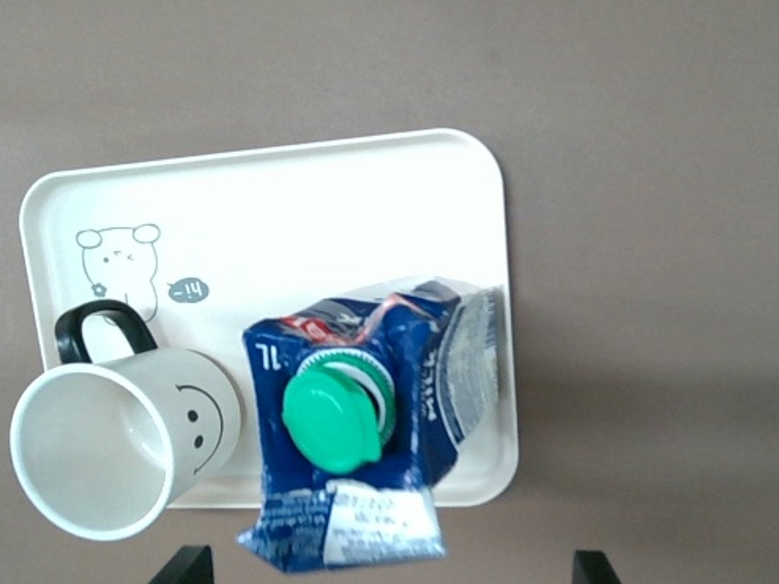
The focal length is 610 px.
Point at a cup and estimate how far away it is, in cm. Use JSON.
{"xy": [114, 436], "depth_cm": 38.4}
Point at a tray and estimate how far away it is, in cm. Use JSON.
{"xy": [216, 242], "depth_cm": 38.2}
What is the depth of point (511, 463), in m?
0.361
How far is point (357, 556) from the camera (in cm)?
17.9
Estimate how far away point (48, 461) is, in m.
0.341
